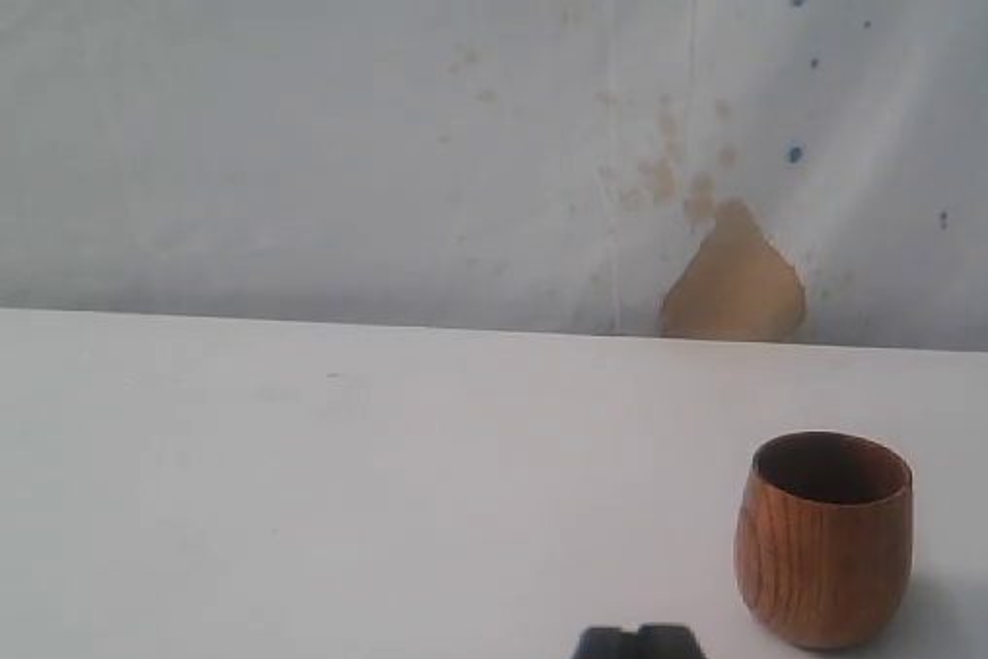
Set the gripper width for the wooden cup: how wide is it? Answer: Looks like 7.2 cm.
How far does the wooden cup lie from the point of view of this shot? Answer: It's roughly 38.1 cm from the lens.
